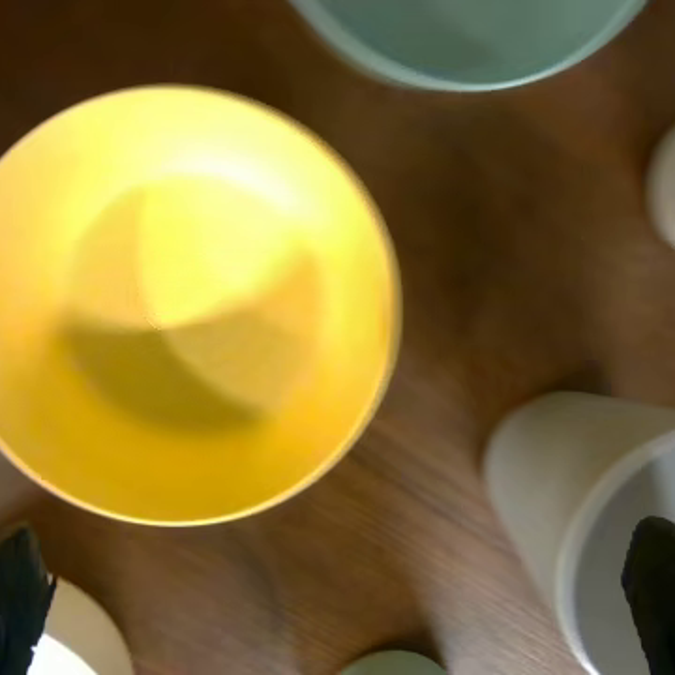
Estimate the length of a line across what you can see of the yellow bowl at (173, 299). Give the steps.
True span ≈ 12.2 cm
Edge pixels: (171, 87), (171, 524)
Apparent span = 524 − 87 = 437 px
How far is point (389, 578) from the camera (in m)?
0.236
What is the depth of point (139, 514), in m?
0.172
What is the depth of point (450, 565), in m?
0.238
